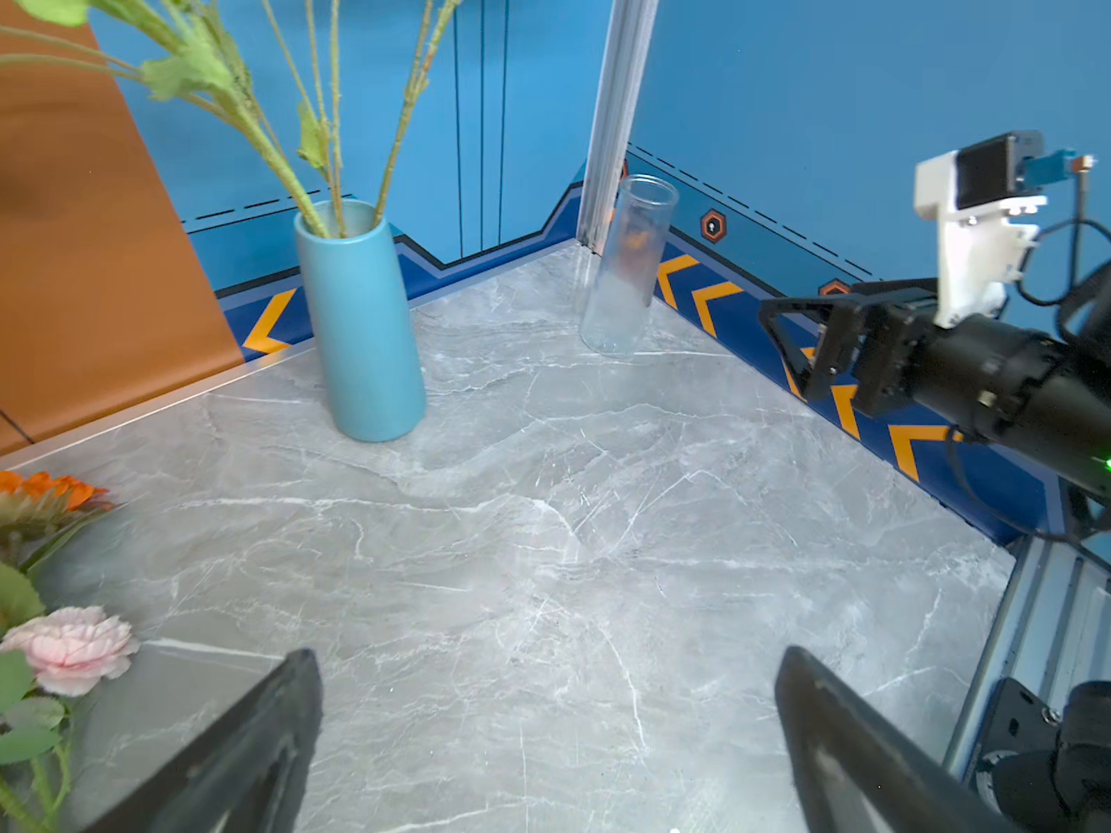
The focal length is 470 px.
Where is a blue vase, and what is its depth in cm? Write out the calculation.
Pixel: (352, 270)
Endpoints: (314, 332), (410, 313)
Size in pixels = √((410 − 314)² + (332 − 313)²) = 98 px
Physical size ≈ 8.3 cm
Distance from the camera = focal length × physical size / size in pixels = 470 × 8.3 / 98 = 39.8 cm
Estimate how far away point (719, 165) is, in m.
0.66
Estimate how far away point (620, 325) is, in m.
0.62
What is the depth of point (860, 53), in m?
0.49
